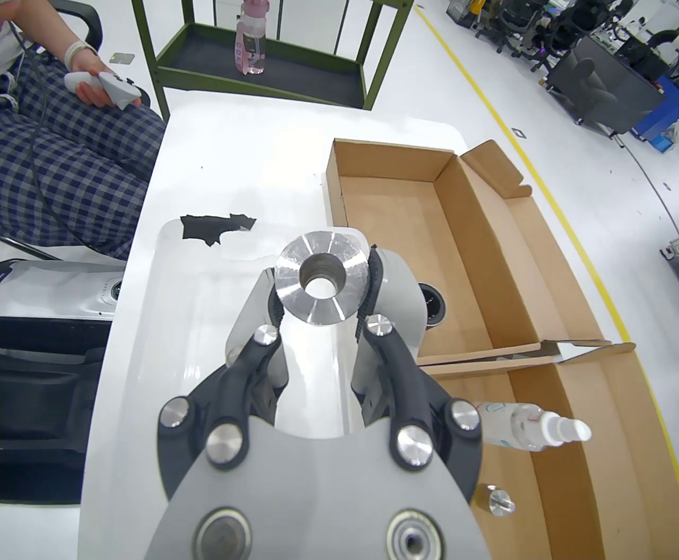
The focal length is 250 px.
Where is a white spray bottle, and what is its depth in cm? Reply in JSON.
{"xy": [525, 425], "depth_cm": 19.9}
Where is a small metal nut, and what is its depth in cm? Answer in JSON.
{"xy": [493, 501], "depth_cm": 21.7}
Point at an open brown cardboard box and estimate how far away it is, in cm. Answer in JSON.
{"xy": [403, 223], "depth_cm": 40.5}
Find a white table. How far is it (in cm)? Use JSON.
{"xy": [254, 138], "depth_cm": 43.7}
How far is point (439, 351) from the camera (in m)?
0.319
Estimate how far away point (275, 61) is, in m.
0.907
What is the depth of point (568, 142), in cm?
212.0
